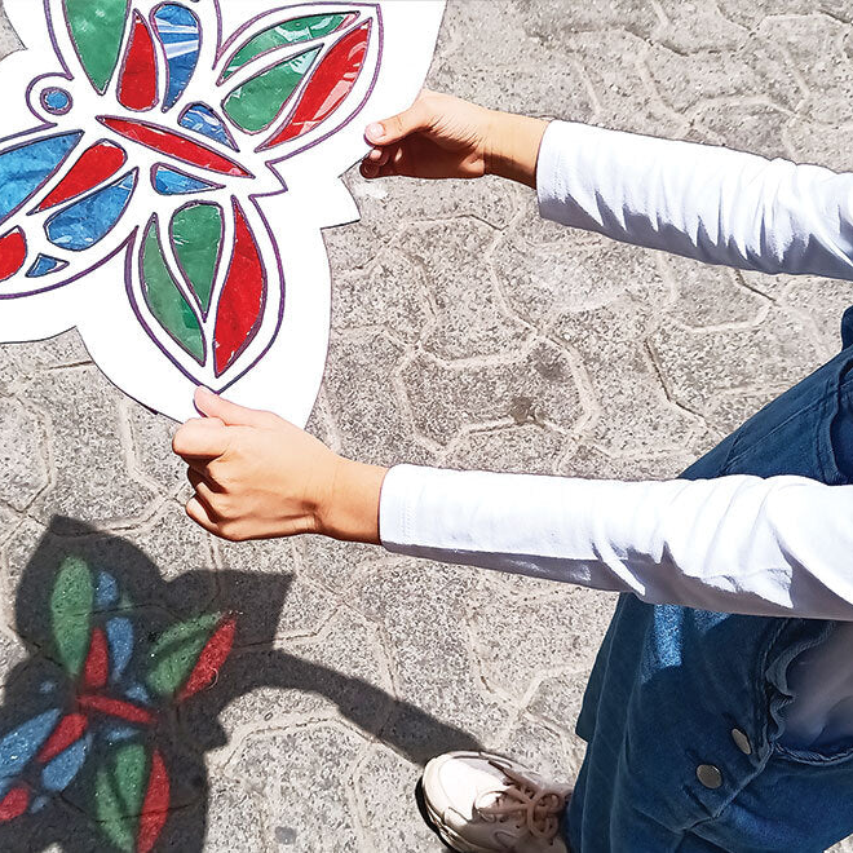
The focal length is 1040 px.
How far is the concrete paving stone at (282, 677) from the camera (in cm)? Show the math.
Opposite edges: (191, 717), (398, 707)
Real span ≈ 38.0 cm
Span in the image = √((398 - 191)² + (717 - 707)²) = 207 px
Depth = focal length · real span / span in the image = 1040 · 38.0 / 207 = 190.9 cm
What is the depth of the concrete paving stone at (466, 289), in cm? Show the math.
Opposite edges: (455, 218), (476, 358)
Real span ≈ 31.1 cm
Span in the image = √((476 - 455)² + (358 - 218)²) = 142 px
Depth = focal length · real span / span in the image = 1040 · 31.1 / 142 = 227.8 cm
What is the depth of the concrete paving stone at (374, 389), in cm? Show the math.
Opposite edges: (368, 330), (368, 462)
Real span ≈ 27.4 cm
Span in the image = 462 - 330 = 132 px
Depth = focal length · real span / span in the image = 1040 · 27.4 / 132 = 215.9 cm
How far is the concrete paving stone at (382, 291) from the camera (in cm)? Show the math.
Opposite edges: (333, 296), (428, 296)
Real span ≈ 20.9 cm
Span in the image = 428 - 333 = 95 px
Depth = focal length · real span / span in the image = 1040 · 20.9 / 95 = 228.8 cm
